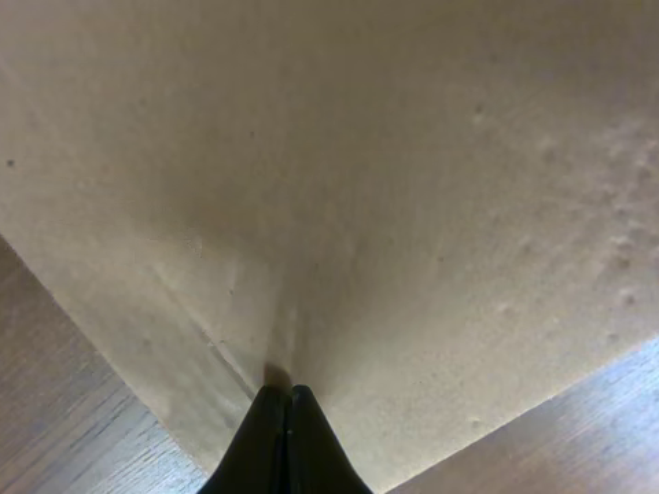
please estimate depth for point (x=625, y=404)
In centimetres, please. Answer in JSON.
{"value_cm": 26.9}
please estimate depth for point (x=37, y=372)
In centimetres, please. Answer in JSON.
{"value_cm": 19.9}
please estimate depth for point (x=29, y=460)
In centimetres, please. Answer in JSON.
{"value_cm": 21.0}
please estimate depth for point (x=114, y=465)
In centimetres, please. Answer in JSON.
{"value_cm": 21.9}
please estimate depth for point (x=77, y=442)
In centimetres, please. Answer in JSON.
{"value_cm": 21.2}
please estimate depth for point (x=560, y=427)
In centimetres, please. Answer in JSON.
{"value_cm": 26.6}
